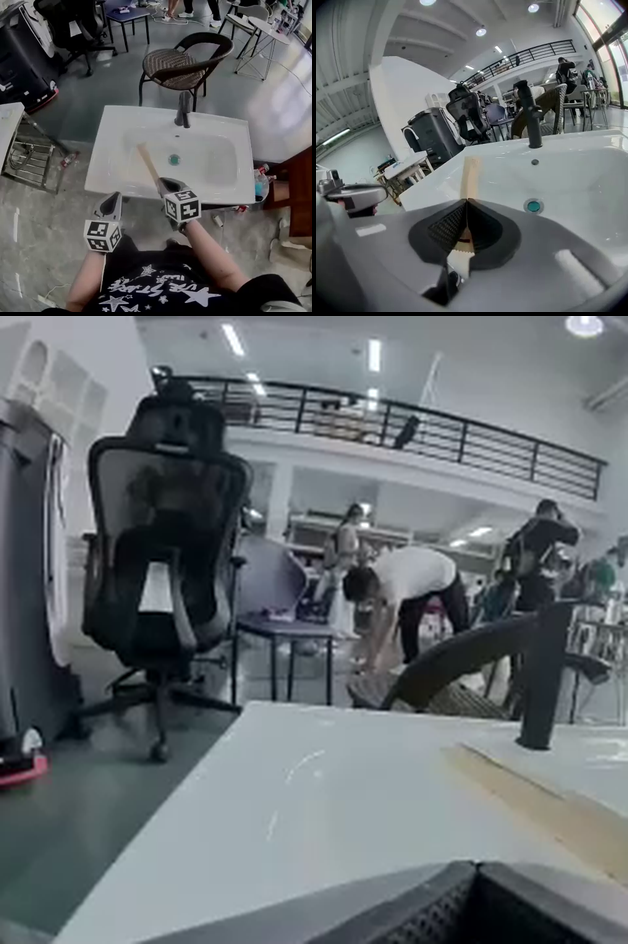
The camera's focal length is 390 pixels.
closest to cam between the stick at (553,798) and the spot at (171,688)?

stick at (553,798)

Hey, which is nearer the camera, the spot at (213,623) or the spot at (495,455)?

spot at (213,623)

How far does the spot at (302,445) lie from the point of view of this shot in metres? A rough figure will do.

5.8

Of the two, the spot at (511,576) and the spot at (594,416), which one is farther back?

spot at (594,416)

